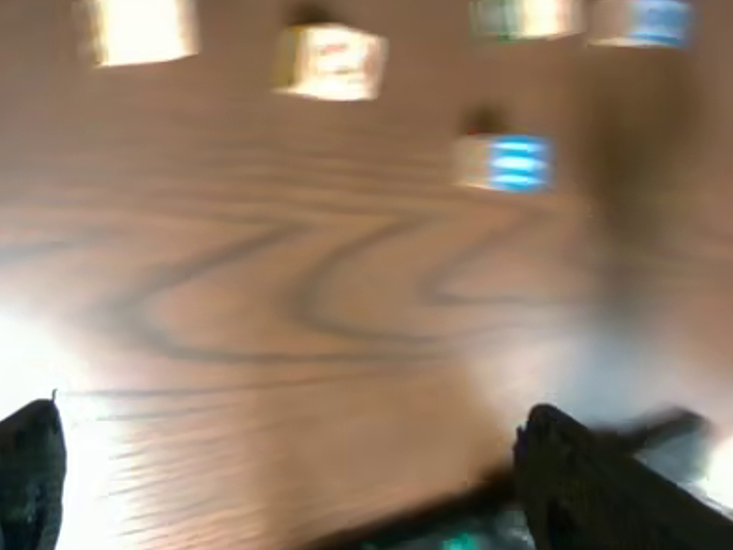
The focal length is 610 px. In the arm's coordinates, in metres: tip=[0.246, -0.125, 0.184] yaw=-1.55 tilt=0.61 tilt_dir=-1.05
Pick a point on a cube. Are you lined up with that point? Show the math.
Cube: at (331, 57)
Where the gripper would land, going straight down: (52, 226)
Offset right in the image ≈ 0.120 m
Offset up in the image ≈ 0.075 m
Image right, in the arm's axes = (cos(yaw), sin(yaw)) = (cos(-1.55), sin(-1.55)) = (0.021, -1.000)
Image up, in the arm's axes = (-sin(yaw), cos(yaw)) = (1.000, 0.021)
Move = offset right × image right + offset up × image up = 0.120 × (0.021, -1.000) + 0.075 × (1.000, 0.021) = (0.078, -0.118) m
Goal = tip + move = (0.246, -0.125) + (0.078, -0.118) = (0.324, -0.243) m
Distance to move = √(0.078² + (-0.118)²) = 0.141 m
Lined up (within 0.02 m)? 0.141 ≥ 0.02, so no
